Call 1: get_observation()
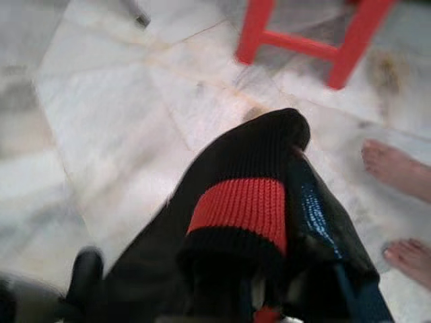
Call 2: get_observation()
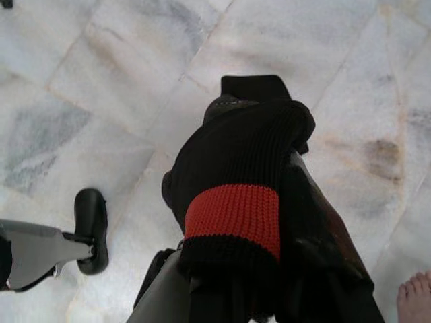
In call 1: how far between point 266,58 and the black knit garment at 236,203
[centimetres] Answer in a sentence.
The distance separating point 266,58 and the black knit garment at 236,203 is roughly 88.2 centimetres.

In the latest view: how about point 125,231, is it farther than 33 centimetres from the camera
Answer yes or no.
Yes

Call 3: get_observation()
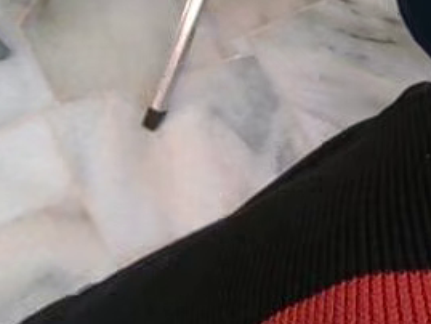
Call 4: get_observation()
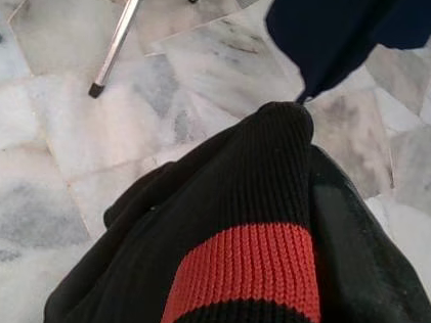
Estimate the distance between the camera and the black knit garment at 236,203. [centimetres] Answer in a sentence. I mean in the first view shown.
The distance from the camera to the black knit garment at 236,203 is 6.0 centimetres.

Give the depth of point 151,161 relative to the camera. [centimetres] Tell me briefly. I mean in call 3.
Along the camera's viewing axis, point 151,161 is 103.1 centimetres out.

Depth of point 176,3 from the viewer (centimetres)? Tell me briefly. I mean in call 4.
From the lens, point 176,3 is about 122.7 centimetres away.

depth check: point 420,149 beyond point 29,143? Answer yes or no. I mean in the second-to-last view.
No

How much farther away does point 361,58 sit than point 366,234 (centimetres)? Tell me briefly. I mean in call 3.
The extra depth of point 361,58 over point 366,234 is 112.5 centimetres.

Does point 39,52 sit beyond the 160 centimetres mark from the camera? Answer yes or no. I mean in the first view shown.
No

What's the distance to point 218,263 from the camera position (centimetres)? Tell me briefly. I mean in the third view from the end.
The z-distance from the camera to point 218,263 is 8.6 centimetres.

